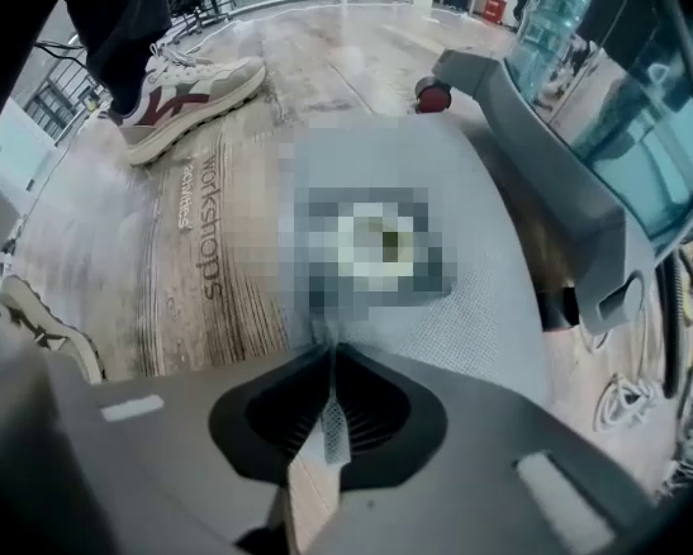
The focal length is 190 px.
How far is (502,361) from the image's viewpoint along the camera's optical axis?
126mm

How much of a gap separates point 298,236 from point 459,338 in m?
0.154

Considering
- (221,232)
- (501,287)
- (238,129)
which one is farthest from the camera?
(238,129)

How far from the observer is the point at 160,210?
17.4 cm

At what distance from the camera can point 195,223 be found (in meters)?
0.171

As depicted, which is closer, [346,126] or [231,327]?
[231,327]

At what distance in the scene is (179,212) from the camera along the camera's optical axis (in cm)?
17.4

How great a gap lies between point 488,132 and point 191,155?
0.419m

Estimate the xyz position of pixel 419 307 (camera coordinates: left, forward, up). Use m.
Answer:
(-0.054, 0.137, -0.022)

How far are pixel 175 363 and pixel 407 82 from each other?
494mm

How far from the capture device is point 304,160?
18.2 cm

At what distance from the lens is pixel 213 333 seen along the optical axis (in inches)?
5.79

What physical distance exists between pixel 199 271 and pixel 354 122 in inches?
9.79

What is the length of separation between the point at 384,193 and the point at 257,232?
12.2 centimetres

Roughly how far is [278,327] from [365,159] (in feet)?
0.576

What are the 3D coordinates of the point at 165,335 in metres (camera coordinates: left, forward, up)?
(0.179, 0.145, -0.064)

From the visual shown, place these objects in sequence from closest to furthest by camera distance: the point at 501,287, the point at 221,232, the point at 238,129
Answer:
the point at 501,287 < the point at 221,232 < the point at 238,129

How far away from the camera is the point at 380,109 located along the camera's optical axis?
20.1 centimetres

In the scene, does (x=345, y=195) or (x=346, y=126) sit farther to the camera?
(x=346, y=126)

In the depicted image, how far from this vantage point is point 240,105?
0.684 ft

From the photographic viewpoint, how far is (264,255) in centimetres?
16.3

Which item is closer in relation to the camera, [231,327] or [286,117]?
[231,327]

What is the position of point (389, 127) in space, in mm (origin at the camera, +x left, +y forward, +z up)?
(-55, 187, 178)
